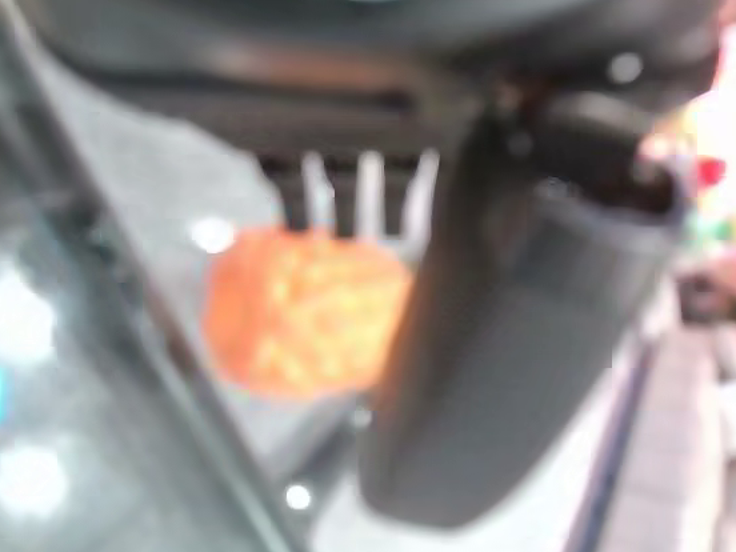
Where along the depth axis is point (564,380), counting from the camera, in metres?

That's 0.060 m.

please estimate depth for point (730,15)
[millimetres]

Roughly 45 mm.

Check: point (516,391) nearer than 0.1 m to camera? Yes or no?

Yes

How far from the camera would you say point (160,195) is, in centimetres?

20.5 cm from the camera.

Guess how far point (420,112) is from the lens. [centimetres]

Roughly 6.0 cm.

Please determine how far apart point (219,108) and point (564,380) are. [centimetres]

The distance is about 6.5 cm.

